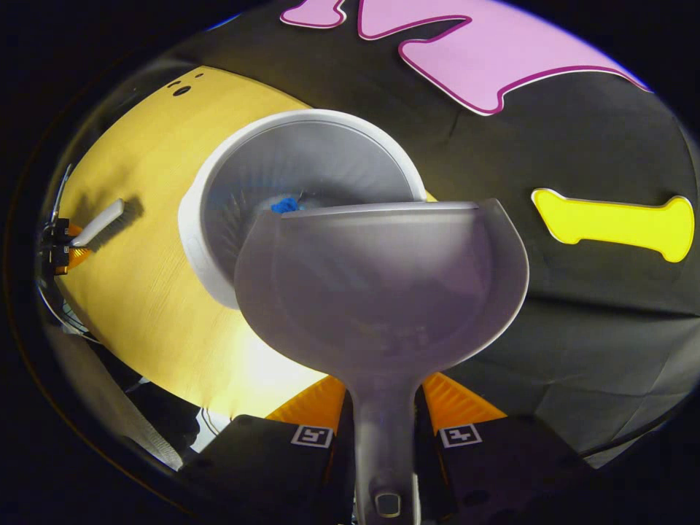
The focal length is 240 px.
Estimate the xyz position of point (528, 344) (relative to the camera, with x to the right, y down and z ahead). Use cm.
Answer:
(50.6, 27.2, 48.8)

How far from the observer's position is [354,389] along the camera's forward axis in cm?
10.1

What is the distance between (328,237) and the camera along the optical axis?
0.19m

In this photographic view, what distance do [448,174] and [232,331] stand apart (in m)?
0.46

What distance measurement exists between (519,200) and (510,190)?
25 mm

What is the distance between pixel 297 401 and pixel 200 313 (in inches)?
12.99

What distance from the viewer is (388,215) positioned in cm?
18.2

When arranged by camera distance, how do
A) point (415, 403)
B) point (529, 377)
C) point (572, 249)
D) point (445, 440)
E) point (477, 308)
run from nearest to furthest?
point (445, 440)
point (415, 403)
point (477, 308)
point (572, 249)
point (529, 377)

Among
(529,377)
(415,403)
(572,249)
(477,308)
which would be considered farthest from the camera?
(529,377)

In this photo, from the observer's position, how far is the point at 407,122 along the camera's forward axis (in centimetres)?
26.7

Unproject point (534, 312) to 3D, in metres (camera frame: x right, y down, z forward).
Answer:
(0.515, 0.161, 0.494)

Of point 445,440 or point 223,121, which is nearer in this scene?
point 445,440

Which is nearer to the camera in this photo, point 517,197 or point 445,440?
point 445,440

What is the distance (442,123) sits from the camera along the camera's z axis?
23.2 centimetres

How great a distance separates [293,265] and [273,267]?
1.7 cm

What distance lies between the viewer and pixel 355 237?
0.605 feet

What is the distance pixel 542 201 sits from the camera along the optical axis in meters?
0.23

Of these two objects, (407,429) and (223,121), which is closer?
(407,429)

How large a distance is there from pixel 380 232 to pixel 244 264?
109mm

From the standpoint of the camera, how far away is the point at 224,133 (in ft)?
1.08

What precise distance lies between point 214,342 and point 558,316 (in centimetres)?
81.8

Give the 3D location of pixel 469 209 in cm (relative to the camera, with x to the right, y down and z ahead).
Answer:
(9.9, -5.2, 17.3)

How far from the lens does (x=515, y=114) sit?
0.15 metres
